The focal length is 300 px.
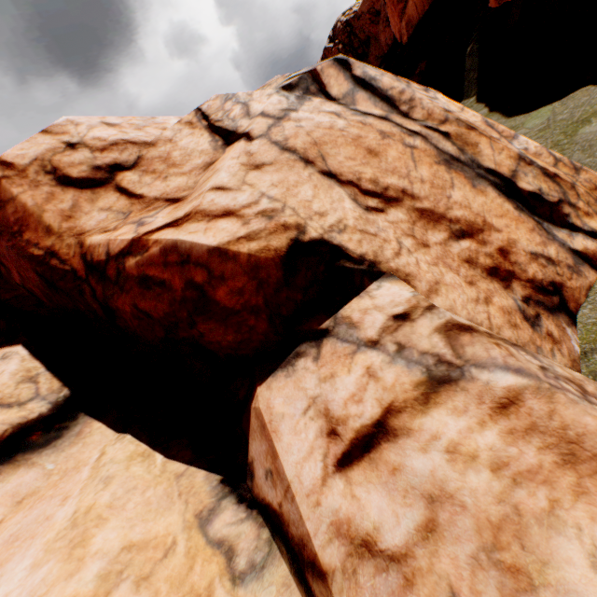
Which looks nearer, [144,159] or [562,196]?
[144,159]

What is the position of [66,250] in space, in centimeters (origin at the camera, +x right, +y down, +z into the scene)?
(-384, -80, 495)

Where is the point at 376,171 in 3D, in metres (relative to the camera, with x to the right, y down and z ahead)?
(1.46, -2.38, 5.59)

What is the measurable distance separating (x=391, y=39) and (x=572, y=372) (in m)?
49.3

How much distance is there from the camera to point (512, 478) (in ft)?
7.48

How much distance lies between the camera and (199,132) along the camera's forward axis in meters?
6.18

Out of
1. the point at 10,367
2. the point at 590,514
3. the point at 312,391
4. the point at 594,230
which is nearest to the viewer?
the point at 590,514

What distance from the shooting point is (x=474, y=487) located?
2344mm

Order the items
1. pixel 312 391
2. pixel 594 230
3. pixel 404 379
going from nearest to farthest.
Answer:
pixel 404 379 → pixel 312 391 → pixel 594 230

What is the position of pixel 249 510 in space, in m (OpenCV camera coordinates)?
(-0.56, 2.43, 3.42)

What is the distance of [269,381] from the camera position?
3.76 meters

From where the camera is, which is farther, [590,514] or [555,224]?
[555,224]

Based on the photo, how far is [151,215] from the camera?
4.86 m

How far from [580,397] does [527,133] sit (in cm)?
1365

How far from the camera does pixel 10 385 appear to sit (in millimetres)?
4301

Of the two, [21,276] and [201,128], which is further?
[201,128]

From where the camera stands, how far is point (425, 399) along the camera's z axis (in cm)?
287

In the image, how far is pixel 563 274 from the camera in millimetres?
5867

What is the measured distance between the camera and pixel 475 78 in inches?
726

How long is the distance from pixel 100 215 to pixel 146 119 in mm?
3118

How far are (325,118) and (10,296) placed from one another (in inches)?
279

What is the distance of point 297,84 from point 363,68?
1.77 metres

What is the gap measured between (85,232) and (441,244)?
20.0ft
